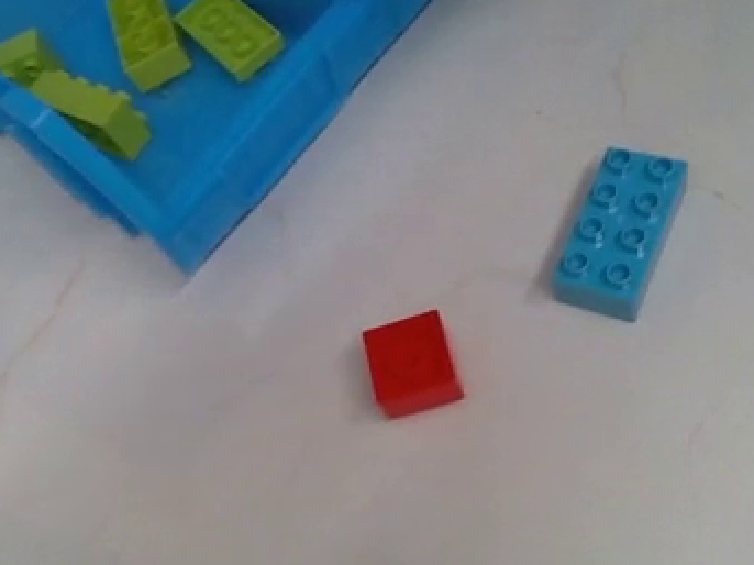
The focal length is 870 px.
If this image were projected onto a thin screen and watched from in front of the screen, would the lime green brick at pixel <225, 27> appear to the left or right of the small red brick at pixel <407, 352>? left
Suppose the gripper picks items starting from the bottom of the frame and working up. Which of the lime green brick at pixel <225, 27> or the light blue lego at pixel <607, 264> does it pick first? the light blue lego
Suppose this photo were printed on window glass so it reads correctly from indoors. Seen from outdoors, is the light blue lego at pixel <607, 264> to the right or left of the small red brick at pixel <407, 352>? left
Suppose you trimmed away the left half of the picture. Would most of the light blue lego at pixel <607, 264> remain? yes
